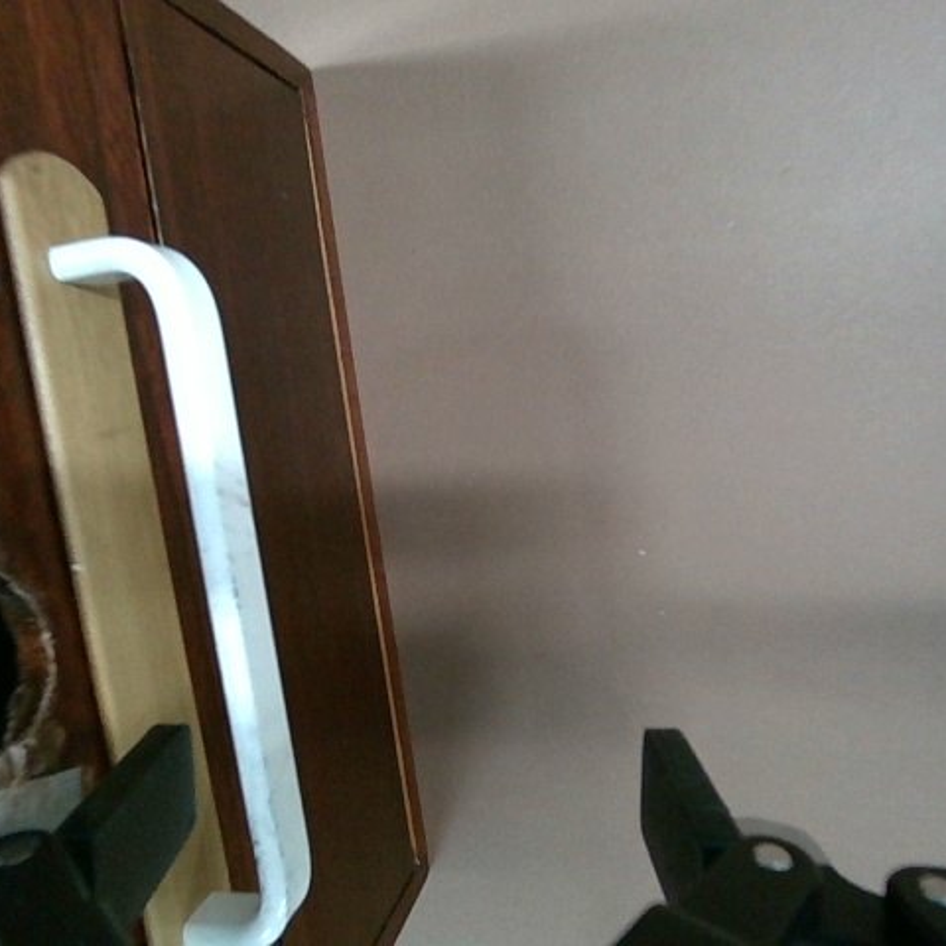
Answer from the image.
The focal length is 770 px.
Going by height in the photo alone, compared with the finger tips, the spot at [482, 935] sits lower.
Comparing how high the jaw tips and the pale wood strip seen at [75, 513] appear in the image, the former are lower.
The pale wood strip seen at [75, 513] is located 3.6 inches from the end effector's fingertips.
